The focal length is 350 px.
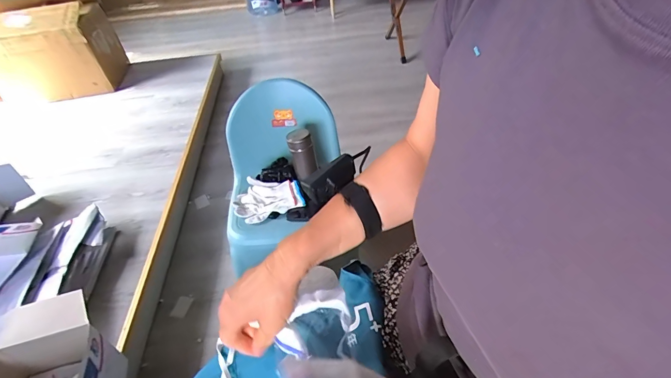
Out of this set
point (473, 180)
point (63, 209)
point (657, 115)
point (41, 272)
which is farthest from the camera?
point (63, 209)

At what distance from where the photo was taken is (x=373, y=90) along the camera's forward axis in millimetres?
2007

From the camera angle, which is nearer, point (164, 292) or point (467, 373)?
point (467, 373)

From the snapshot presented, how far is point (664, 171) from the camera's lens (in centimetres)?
13.5

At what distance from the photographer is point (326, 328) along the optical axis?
0.46 m

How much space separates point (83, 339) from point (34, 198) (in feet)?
2.33

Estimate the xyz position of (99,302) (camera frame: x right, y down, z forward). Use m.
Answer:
(-0.610, 0.293, 0.906)

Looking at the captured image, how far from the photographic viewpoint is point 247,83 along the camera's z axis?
2.04 metres

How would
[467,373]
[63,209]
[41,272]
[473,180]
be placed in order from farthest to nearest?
[63,209] > [41,272] > [467,373] > [473,180]

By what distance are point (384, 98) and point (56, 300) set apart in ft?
5.36

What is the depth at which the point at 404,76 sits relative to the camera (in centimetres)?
206.4

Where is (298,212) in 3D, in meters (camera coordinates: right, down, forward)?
(-0.096, 0.060, 0.910)

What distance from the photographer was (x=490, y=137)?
0.21 metres

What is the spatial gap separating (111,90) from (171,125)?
438 mm

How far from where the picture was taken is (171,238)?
1180 mm

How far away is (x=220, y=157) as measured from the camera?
1.51m

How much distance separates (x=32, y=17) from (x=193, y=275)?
4.093 ft

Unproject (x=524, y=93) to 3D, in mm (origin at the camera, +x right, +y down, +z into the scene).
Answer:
(101, -51, 188)

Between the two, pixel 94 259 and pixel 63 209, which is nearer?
pixel 94 259

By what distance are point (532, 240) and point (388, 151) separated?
0.24 metres

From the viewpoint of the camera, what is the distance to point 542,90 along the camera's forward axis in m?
0.18

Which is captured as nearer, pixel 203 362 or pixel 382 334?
pixel 382 334

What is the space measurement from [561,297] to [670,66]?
0.373ft
